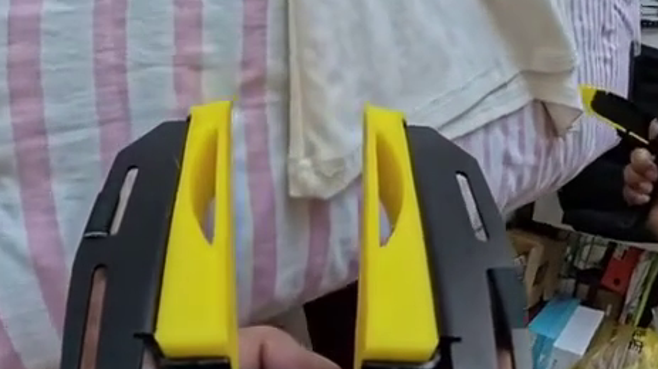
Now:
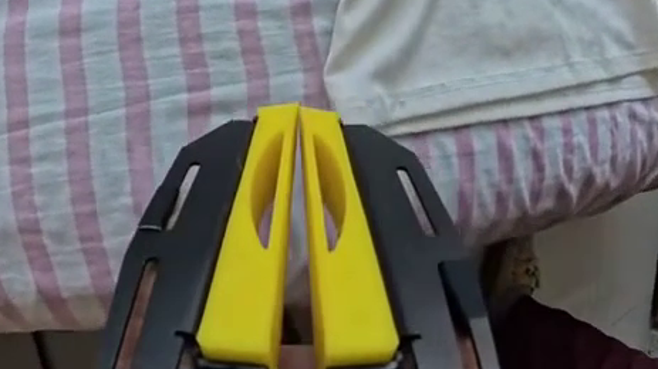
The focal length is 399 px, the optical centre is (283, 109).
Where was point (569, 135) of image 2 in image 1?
hidden
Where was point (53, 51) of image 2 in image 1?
out of view
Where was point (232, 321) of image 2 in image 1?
moved
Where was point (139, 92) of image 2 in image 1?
out of view
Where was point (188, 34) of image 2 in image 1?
out of view
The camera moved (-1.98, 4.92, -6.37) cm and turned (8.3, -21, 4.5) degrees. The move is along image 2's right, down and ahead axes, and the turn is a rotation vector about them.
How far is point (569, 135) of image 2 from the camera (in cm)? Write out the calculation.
Match in image 1: hidden, so can't triangulate
Estimated depth ≈ 24.0 cm
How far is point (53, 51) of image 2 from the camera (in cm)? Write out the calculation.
Match in image 1: out of view, so can't triangulate
Estimated depth ≈ 18.2 cm
